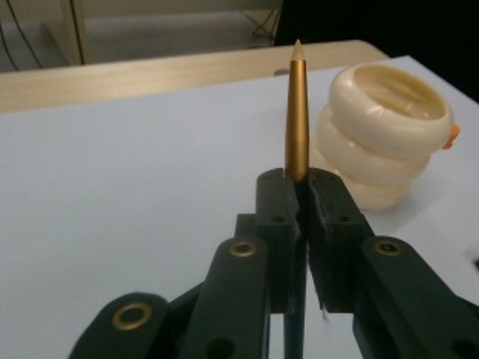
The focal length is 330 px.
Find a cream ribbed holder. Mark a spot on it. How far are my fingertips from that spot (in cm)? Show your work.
Where the fingertips would meet: pixel (293, 198), depth: about 11.4 cm
Cream ribbed holder: pixel (384, 126), depth: about 23.5 cm
Forward = object depth - fingertip depth = 23.5 - 11.4 = 12.1 cm
Right of the fingertips: about 7.5 cm
Down from the fingertips: about -4.3 cm
Distance = sqrt(forward^2 + right^2 + down^2) = sqrt(12.1^2 + 7.5^2 + (-4.3)^2) = 14.9 cm
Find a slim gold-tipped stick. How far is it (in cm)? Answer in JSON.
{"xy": [297, 133], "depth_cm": 8.6}
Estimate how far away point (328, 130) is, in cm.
27.1
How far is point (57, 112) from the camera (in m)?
0.30
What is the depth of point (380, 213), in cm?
30.4
